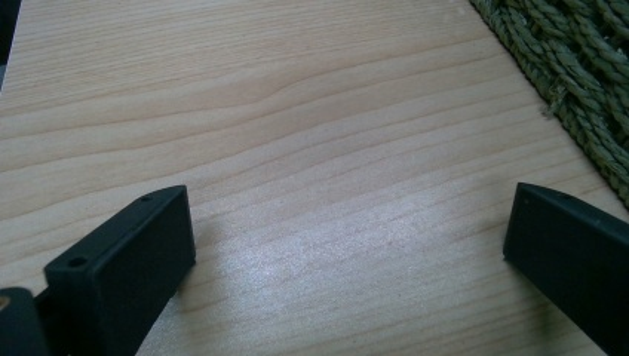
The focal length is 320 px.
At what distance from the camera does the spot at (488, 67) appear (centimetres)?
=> 16.5 centimetres
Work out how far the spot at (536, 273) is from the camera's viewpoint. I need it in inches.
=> 3.5 inches
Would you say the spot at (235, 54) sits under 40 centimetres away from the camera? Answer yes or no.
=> Yes
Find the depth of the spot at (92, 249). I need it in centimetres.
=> 6.1 centimetres
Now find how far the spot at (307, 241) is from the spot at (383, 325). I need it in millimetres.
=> 41 millimetres
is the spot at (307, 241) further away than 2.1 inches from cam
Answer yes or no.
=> Yes
